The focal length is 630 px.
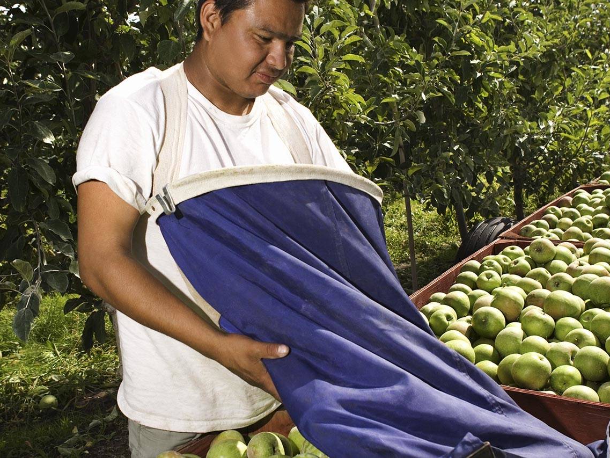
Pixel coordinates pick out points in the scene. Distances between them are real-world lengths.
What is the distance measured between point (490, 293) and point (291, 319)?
172cm

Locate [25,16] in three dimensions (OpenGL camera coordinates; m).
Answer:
(-1.06, 0.80, -2.38)

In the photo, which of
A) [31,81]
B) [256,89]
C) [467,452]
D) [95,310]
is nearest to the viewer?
[467,452]

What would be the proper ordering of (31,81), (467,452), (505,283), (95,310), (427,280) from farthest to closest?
(427,280) → (95,310) → (505,283) → (31,81) → (467,452)

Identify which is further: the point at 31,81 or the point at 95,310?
the point at 95,310

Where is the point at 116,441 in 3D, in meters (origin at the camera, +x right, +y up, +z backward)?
(-0.98, -1.10, -3.26)

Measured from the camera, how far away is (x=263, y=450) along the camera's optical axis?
1.40 m

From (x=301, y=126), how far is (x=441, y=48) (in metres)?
3.63

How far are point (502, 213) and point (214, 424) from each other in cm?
678

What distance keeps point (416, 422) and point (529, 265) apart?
1.93m

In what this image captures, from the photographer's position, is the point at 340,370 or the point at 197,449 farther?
the point at 197,449

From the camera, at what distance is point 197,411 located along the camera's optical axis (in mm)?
1490

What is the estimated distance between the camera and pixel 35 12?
2546 mm

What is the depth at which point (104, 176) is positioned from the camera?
1.18 meters

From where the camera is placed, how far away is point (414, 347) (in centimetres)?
128

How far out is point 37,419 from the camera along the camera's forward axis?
11.4ft

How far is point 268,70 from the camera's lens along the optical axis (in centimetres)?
141

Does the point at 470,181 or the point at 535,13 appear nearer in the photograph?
the point at 470,181

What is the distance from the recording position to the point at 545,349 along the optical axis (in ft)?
7.06

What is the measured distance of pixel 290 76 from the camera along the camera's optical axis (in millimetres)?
3169

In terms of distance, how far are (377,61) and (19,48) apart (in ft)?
6.74

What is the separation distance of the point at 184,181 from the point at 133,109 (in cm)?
19

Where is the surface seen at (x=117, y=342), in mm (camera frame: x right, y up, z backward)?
(-1041, -630, -3492)
